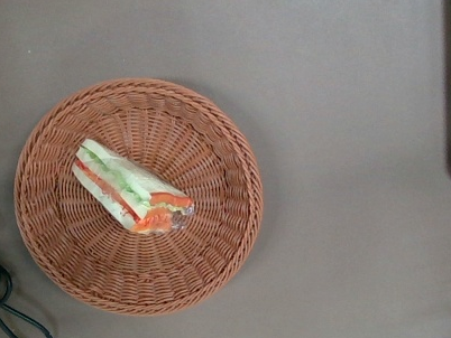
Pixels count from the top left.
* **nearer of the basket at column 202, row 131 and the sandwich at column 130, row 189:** the sandwich
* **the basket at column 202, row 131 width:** 29.3 cm
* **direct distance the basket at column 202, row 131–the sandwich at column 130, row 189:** 12.8 cm
